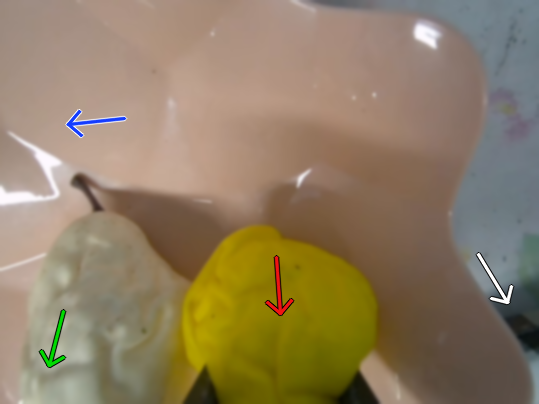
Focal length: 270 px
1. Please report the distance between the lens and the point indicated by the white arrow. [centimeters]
14.7
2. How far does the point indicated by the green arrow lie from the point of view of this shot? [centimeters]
9.2
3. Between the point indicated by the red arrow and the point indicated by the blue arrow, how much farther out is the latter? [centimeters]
3.7
